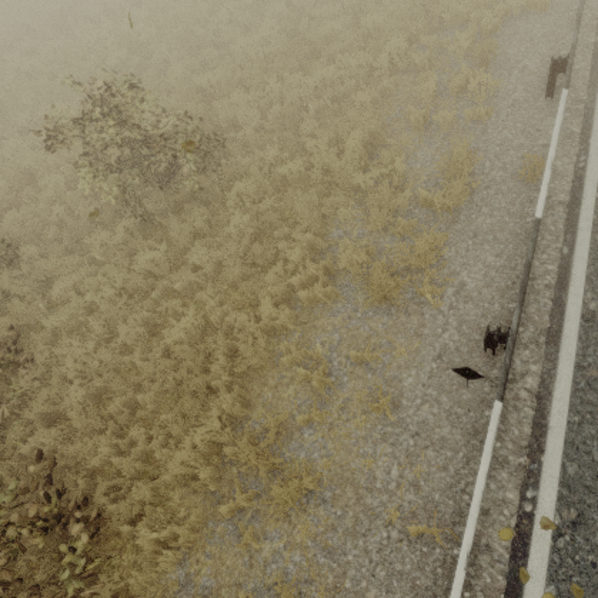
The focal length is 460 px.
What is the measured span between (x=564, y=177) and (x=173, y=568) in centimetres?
742

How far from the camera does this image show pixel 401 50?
29.2 ft

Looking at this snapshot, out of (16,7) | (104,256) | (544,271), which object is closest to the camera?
(544,271)

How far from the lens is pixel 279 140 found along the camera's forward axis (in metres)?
8.48

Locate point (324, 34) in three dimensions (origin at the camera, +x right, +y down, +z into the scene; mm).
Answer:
(611, -6025, 9968)

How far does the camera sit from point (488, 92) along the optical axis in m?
7.93

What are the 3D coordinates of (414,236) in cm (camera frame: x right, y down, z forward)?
(180, -98, 681)

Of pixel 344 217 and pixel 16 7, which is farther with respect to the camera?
pixel 16 7

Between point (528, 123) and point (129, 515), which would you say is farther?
point (528, 123)

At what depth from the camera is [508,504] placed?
4771mm

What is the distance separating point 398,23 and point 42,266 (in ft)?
28.0

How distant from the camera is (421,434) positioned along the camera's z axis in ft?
17.9

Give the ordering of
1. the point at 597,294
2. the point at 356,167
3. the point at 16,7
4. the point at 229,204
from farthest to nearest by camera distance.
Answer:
the point at 16,7 > the point at 229,204 > the point at 356,167 > the point at 597,294

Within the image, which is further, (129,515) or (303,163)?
(303,163)

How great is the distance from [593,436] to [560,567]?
1.32 m

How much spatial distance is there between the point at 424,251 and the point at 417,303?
0.88 metres

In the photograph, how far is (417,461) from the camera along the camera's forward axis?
532 cm

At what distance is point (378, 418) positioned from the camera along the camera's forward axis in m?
5.71

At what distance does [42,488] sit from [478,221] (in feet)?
21.7

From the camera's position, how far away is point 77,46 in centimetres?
1341

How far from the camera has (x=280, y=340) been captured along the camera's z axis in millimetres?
6811

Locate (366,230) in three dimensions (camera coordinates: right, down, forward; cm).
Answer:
(111, -112, 723)

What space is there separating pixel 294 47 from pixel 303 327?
22.4 ft
